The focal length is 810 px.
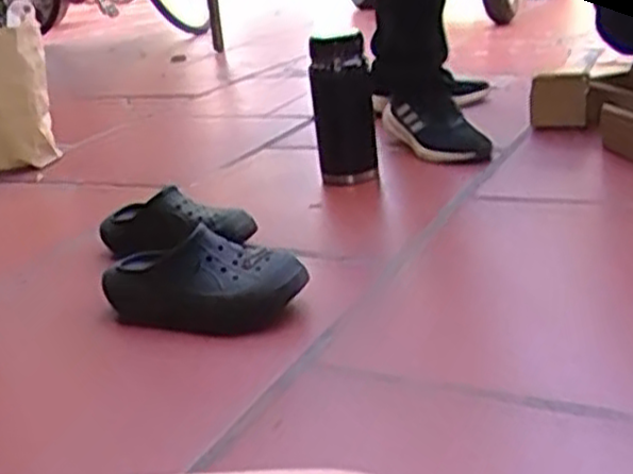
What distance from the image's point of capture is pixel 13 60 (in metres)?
1.76

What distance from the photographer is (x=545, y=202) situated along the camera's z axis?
1255 mm

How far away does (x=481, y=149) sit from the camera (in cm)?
140.1

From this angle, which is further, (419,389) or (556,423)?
(419,389)

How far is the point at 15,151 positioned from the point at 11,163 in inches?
1.23

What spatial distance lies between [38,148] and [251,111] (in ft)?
2.63

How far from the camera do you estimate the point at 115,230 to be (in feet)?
3.76

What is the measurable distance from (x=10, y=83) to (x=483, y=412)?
4.650ft

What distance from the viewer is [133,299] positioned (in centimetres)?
94.1

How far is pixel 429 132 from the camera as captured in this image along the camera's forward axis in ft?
4.58

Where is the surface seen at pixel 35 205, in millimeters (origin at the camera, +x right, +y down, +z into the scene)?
(-555, -62, 1584)

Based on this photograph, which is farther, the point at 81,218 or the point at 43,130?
the point at 43,130

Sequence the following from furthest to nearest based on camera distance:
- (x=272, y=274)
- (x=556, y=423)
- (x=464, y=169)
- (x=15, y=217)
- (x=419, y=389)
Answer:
(x=15, y=217), (x=464, y=169), (x=272, y=274), (x=419, y=389), (x=556, y=423)

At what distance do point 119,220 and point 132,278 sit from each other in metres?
0.23

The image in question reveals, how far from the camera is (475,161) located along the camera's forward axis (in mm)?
1410

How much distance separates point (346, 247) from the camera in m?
1.32

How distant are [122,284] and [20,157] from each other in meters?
0.93

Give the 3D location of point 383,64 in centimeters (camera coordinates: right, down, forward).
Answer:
(12.9, -33.2, 154.7)

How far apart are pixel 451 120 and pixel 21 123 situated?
3.113 feet

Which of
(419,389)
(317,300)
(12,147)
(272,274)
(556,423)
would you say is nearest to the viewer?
(556,423)

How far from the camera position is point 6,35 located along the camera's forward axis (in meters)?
1.78

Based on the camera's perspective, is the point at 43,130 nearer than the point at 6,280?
No

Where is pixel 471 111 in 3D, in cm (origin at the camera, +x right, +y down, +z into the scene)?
(38.8, -31.5, 202.0)
